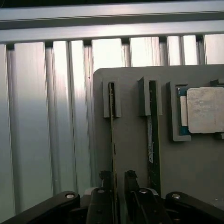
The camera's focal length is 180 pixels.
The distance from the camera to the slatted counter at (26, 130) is 7.3 in.
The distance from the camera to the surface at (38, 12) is 7.4 in.
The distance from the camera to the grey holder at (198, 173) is 7.4 in.
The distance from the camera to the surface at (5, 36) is 7.4 in.
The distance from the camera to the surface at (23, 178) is 7.2 in.
